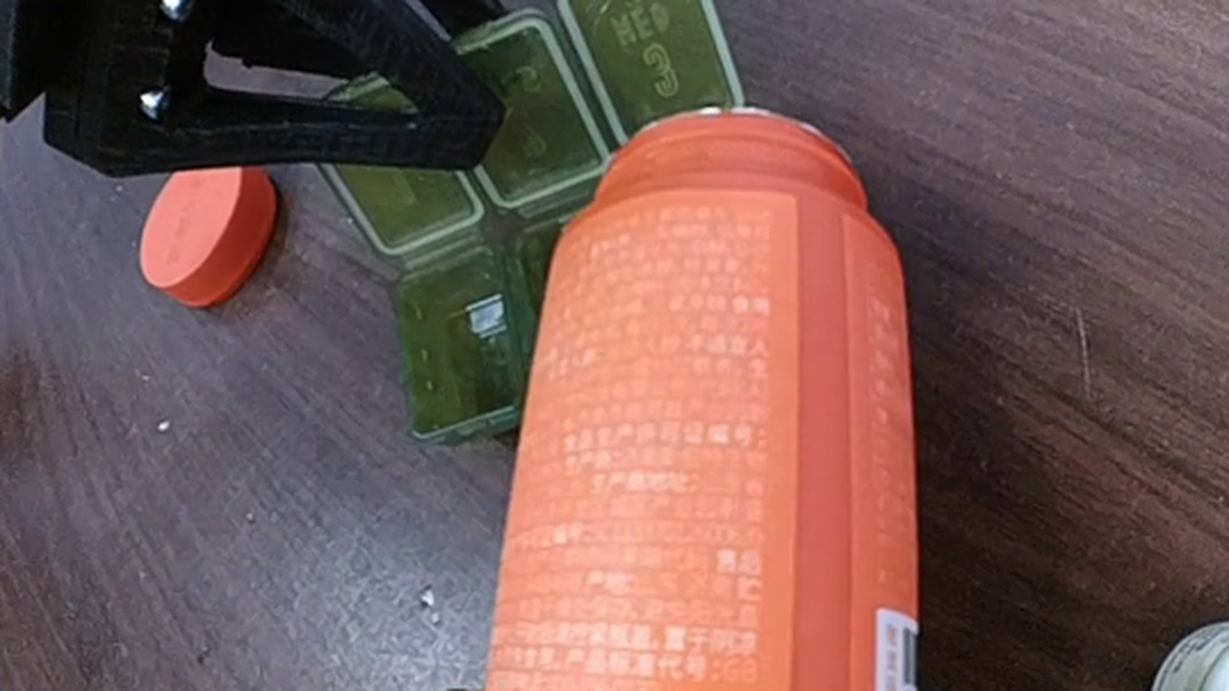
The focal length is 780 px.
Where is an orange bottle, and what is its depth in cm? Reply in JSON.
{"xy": [701, 689], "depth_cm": 6.4}
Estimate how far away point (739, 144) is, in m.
0.106
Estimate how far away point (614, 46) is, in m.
0.137
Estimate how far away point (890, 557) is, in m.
0.078
